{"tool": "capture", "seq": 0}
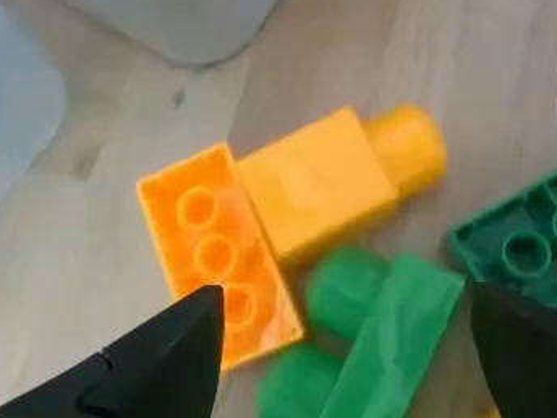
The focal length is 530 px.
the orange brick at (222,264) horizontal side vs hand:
left
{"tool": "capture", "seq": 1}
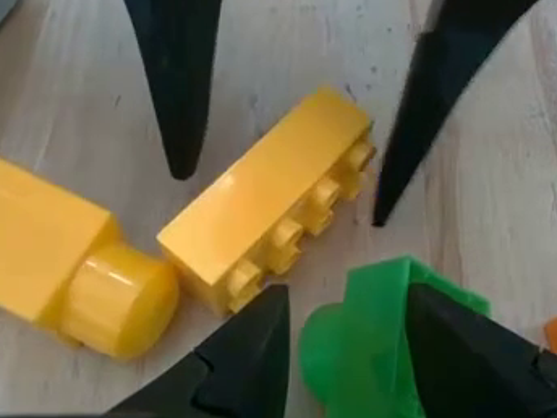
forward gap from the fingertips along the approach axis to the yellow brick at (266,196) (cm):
3.0
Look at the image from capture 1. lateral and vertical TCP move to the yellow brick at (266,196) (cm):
1.8 left, then 1.3 up
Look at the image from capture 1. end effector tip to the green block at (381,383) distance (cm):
1.8
